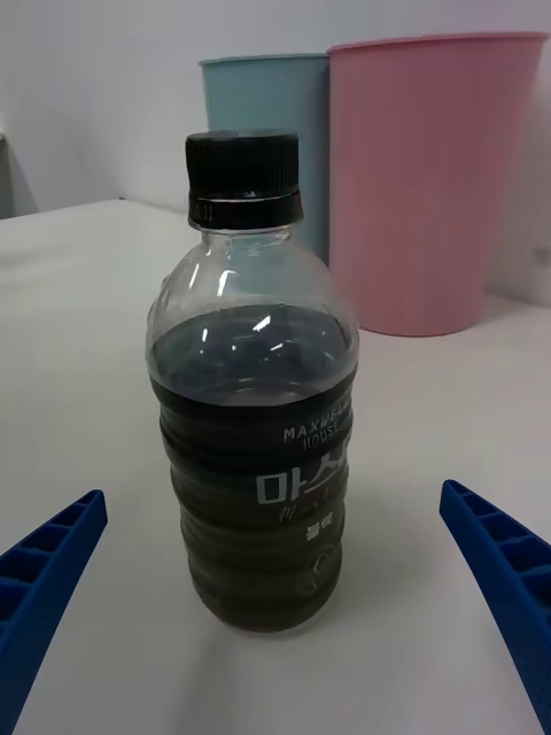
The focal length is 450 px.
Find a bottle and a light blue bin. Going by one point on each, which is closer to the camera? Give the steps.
Bottle: pixel (251, 363), depth ≈ 12.2 cm
Light blue bin: pixel (297, 93), depth ≈ 39.9 cm
Compare the depths: 12.2 < 39.9
Answer: bottle
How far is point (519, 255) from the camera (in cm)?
45.4
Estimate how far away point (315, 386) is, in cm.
12.7
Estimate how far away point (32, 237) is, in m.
0.749
